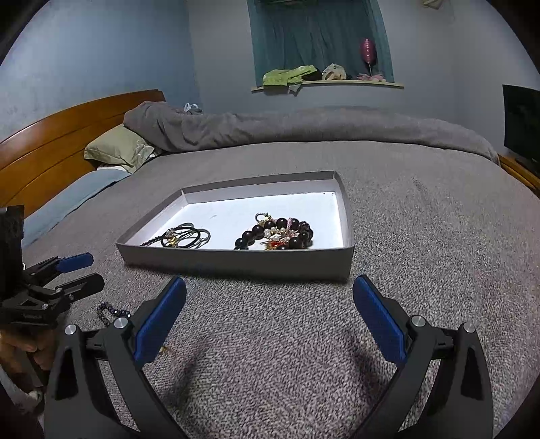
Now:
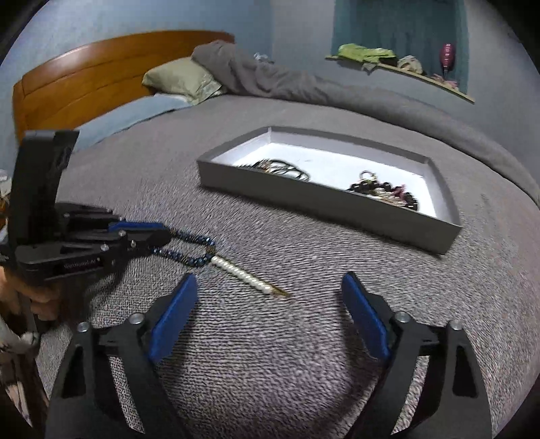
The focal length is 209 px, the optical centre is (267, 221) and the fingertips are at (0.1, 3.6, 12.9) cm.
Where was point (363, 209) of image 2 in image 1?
[245, 261]
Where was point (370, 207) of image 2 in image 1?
[251, 258]
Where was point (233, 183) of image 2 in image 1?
[145, 259]
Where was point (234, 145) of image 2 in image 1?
[148, 219]
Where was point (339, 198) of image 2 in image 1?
[221, 257]
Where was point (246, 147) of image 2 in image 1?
[160, 218]
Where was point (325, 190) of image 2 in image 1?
[209, 254]
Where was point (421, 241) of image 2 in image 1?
[314, 273]
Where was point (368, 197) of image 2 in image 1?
[246, 250]
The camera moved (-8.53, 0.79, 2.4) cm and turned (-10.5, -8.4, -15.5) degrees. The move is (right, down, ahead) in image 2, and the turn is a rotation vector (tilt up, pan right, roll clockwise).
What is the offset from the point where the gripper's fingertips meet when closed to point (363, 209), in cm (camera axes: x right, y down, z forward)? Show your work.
In image 1: (245, 261)
Lens distortion: too large to triangulate
Depth by eye ≈ 16.2 cm
Right of the camera ≈ 8.1 cm
Down from the camera ≈ -1.0 cm
Offset = (right, down, depth) - fingertips = (8.1, -1.0, 16.2) - (0.1, 3.6, 12.9) = (8.0, -4.6, 3.3) cm
Between the fingers? no
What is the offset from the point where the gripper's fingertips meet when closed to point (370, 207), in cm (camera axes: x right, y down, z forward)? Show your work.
In image 1: (251, 258)
Lens distortion: too large to triangulate
Depth by eye ≈ 15.8 cm
Right of the camera ≈ 8.6 cm
Down from the camera ≈ -1.1 cm
Offset = (right, down, depth) - fingertips = (8.6, -1.1, 15.8) - (0.1, 3.6, 12.9) = (8.5, -4.7, 2.9) cm
Between the fingers? no
